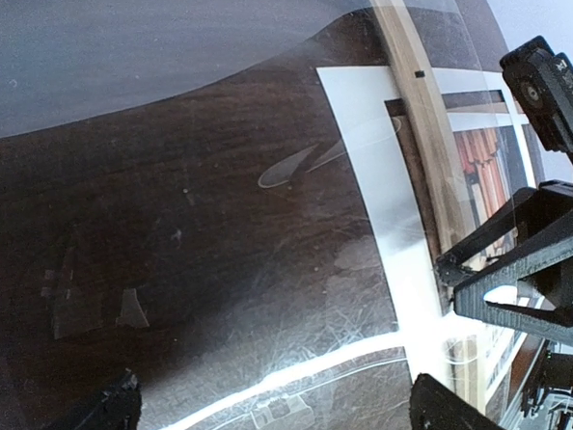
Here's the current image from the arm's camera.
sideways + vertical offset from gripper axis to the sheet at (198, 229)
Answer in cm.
3.1 centimeters left, then 3.4 centimeters up
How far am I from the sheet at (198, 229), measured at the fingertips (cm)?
6.9 centimeters
